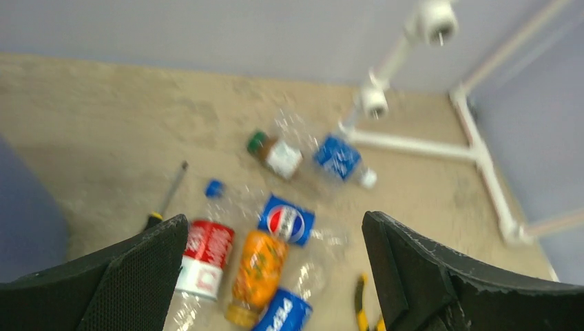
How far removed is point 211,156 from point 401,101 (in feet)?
1.58

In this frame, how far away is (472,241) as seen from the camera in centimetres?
59.0

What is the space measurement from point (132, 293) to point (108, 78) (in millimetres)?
540

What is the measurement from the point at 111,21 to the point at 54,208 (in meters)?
0.31

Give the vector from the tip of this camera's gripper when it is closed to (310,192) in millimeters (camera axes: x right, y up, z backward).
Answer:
(33, -19, -369)

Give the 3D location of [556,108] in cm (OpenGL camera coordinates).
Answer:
(58.3, 13.0, -65.6)

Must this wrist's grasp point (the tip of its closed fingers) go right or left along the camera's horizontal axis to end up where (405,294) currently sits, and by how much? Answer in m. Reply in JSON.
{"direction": "right", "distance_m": 0.044}

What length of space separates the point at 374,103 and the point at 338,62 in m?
0.22

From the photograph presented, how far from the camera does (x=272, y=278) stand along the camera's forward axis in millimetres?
386

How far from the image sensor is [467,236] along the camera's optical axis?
59.1 cm

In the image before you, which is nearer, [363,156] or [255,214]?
[255,214]

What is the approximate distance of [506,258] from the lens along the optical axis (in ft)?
1.95

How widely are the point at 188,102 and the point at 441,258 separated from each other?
0.53 metres

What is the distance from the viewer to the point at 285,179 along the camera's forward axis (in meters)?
0.52

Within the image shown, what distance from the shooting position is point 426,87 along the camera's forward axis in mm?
754

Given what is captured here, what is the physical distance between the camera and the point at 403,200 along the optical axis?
0.58 metres

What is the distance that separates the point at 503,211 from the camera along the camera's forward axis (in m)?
0.62

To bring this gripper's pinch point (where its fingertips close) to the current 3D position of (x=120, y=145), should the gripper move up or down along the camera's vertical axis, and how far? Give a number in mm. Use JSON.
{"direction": "up", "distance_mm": 58}

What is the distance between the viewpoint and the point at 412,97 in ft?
2.45

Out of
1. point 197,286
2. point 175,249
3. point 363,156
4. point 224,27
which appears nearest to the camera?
point 175,249

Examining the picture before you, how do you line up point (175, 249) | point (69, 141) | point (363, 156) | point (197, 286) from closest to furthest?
point (175, 249) → point (197, 286) → point (69, 141) → point (363, 156)

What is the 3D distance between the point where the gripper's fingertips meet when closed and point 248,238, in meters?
0.27

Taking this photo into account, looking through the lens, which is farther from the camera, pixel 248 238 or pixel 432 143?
pixel 432 143

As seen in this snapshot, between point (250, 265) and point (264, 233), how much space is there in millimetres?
45

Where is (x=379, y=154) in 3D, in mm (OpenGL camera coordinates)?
(176, 25, -622)

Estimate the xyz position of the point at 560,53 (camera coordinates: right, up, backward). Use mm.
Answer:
(585, 250, -651)

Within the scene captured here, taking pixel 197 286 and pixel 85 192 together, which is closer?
pixel 197 286
